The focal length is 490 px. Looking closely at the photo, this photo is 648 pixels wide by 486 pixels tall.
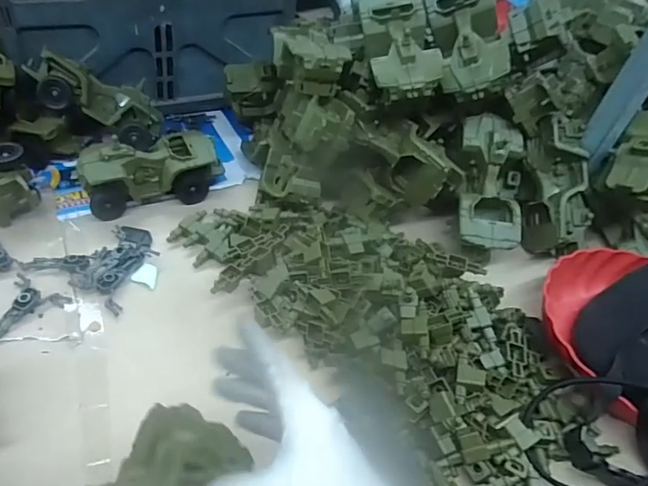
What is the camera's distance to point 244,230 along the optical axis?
2.006ft

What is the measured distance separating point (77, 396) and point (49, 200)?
29.5 cm

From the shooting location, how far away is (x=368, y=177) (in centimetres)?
63.4

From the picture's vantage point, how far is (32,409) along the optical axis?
41.0 cm

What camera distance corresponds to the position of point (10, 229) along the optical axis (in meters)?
0.55

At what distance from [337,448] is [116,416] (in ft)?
0.83

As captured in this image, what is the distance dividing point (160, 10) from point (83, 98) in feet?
0.58

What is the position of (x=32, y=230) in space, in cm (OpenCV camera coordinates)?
(-36.4, -1.5, 56.0)

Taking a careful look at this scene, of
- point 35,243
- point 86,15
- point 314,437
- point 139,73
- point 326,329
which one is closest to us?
point 314,437

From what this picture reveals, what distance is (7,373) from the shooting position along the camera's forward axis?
42.4 centimetres

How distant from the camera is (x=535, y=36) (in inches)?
24.78

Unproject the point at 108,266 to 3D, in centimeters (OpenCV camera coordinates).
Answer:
(-25.4, 2.8, 53.8)

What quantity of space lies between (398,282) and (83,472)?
0.36 metres

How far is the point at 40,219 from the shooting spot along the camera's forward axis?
577mm

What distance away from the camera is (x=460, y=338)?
528mm

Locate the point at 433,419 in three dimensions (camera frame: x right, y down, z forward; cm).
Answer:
(9.3, 15.8, 44.1)

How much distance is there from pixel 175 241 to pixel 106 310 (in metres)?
0.13

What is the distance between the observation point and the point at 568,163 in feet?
2.22

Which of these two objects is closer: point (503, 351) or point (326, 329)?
point (326, 329)

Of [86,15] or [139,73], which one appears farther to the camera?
[139,73]

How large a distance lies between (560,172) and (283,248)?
14.68 inches

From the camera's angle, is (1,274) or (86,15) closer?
(1,274)

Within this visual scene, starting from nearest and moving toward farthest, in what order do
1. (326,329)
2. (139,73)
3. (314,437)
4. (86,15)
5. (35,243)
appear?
(314,437)
(326,329)
(35,243)
(86,15)
(139,73)
